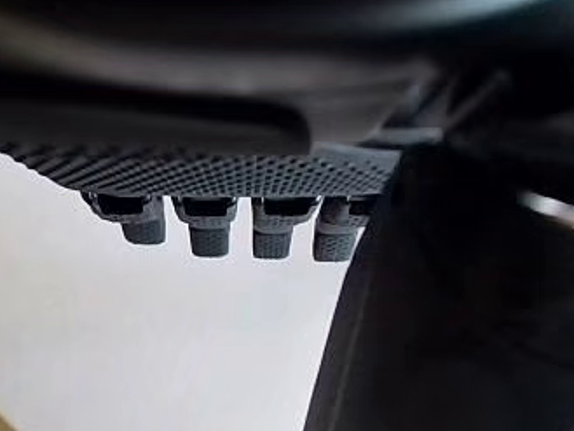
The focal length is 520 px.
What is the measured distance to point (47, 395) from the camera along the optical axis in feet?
0.635

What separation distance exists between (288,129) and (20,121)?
0.030 meters

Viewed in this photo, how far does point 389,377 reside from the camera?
56 mm

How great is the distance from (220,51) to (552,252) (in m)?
0.036

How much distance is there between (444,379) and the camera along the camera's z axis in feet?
0.173

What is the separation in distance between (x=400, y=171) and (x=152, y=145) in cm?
2.9

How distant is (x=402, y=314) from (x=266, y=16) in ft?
0.106

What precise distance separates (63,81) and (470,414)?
5.2 centimetres

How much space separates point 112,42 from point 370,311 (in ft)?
0.125

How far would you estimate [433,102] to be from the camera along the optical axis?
5.4 centimetres

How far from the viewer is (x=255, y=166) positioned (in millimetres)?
73

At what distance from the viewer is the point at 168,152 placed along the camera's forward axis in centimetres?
6.7

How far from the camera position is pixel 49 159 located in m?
0.069

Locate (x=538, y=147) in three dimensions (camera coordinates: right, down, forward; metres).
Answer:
(0.023, -0.006, 0.051)

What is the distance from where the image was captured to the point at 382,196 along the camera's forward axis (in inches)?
2.53

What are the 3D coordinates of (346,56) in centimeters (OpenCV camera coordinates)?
(0.5, -1.4, 5.1)

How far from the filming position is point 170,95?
0.055 m

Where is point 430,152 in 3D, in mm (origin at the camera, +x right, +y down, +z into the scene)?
(15, -6, 58)
